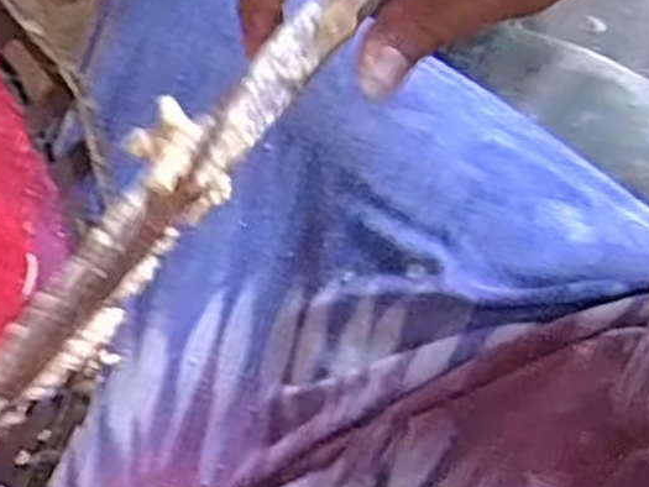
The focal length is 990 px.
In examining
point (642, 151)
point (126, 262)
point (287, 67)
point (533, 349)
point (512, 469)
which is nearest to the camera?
point (126, 262)

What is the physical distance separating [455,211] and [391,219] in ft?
0.114

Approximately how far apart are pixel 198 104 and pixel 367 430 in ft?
0.656

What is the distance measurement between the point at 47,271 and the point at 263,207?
0.133 metres

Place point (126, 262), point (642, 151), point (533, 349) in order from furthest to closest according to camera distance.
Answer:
point (642, 151), point (533, 349), point (126, 262)

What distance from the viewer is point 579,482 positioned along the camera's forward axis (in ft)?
1.360

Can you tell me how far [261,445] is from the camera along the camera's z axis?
53.1cm

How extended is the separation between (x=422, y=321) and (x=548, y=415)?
8.6 cm

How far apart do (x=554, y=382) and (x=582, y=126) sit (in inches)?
9.77

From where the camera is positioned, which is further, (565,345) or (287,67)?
(565,345)

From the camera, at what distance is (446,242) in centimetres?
52.3

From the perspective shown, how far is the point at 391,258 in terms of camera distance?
0.523 meters

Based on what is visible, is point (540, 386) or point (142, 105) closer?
point (540, 386)

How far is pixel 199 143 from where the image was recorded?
0.247 meters

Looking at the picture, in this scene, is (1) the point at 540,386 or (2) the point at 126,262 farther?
(1) the point at 540,386

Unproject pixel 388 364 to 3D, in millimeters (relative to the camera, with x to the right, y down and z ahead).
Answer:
(33, 63, 513)

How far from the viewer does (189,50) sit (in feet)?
1.807

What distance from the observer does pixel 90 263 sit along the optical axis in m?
0.228

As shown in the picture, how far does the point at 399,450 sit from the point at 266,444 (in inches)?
2.99

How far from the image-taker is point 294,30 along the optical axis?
0.268 metres

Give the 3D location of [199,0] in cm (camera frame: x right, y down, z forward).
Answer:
(-7.1, -13.7, 55.7)

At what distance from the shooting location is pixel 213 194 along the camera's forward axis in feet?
0.838

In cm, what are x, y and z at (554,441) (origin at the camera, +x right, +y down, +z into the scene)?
(10.3, 8.9, 44.4)
